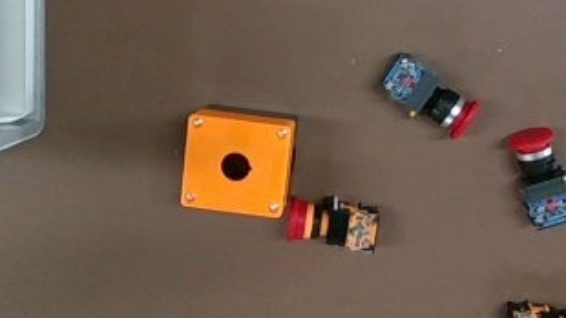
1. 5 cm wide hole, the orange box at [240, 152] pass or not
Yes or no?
No.
